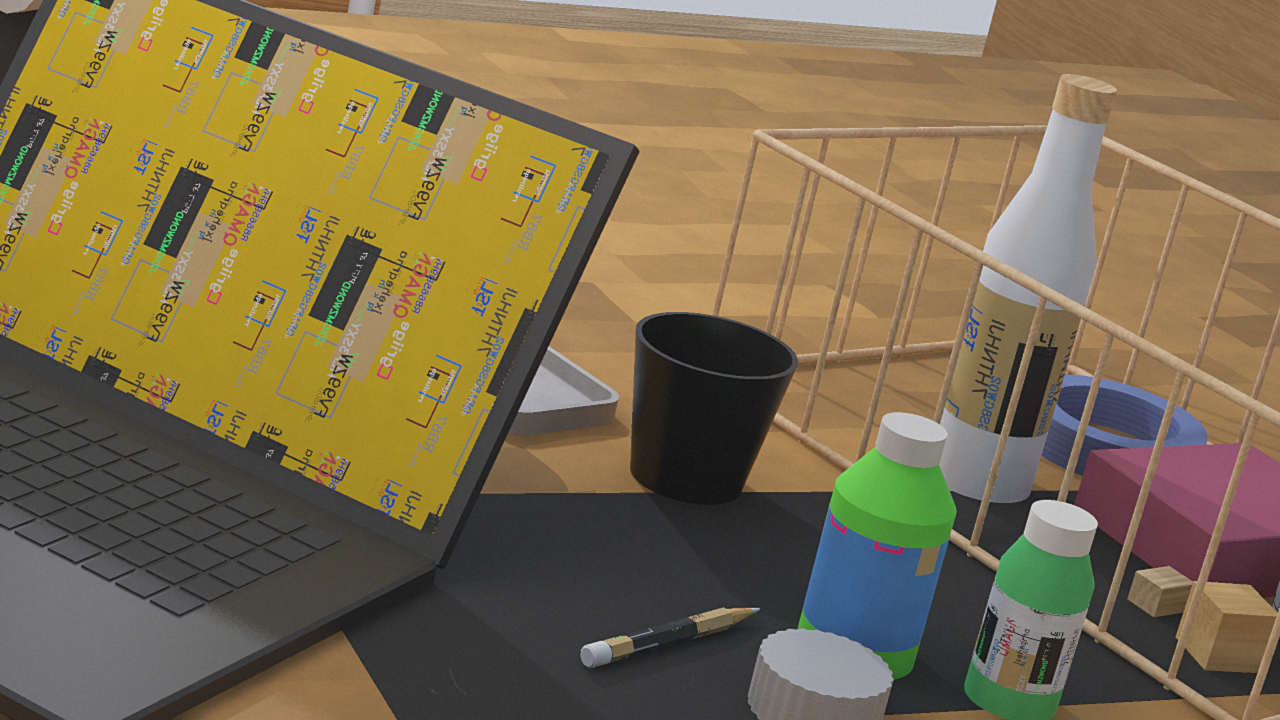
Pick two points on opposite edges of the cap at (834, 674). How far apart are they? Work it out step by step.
Actual size ~ 6.1 cm
Endpoints: (753, 674), (891, 674)
Size in pixels = 891 - 753 = 138 px
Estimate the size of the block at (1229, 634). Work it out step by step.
Actual size ~ 4.7 cm
Endpoints: (1217, 670), (1246, 585)
Size in pixels = sqrt((1246 - 1217)**2 + (670 - 585)**2) = 90 px
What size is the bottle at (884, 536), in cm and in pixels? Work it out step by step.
Actual size ~ 10.5 cm
Endpoints: (856, 641), (917, 416)
Size in pixels = sqrt((917 - 856)**2 + (641 - 416)**2) = 233 px
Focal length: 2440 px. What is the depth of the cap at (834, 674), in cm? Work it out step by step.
Depth = focal length * actual size / size in pixels = 2440 * 6.1 / 138 = 107.9 cm
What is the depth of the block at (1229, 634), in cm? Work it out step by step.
Depth = focal length * actual size / size in pixels = 2440 * 4.7 / 90 = 127.4 cm
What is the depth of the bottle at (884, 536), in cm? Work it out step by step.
Depth = focal length * actual size / size in pixels = 2440 * 10.5 / 233 = 110.0 cm
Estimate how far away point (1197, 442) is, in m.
1.415
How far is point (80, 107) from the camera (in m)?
1.234
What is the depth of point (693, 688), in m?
1.067
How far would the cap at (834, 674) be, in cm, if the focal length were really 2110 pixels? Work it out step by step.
Depth = focal length * actual size / size in pixels = 2110 * 6.1 / 138 = 93.3 cm
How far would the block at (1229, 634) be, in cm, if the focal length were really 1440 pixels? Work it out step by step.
Depth = focal length * actual size / size in pixels = 1440 * 4.7 / 90 = 75.2 cm
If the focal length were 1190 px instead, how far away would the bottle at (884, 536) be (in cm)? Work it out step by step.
Depth = focal length * actual size / size in pixels = 1190 * 10.5 / 233 = 53.6 cm
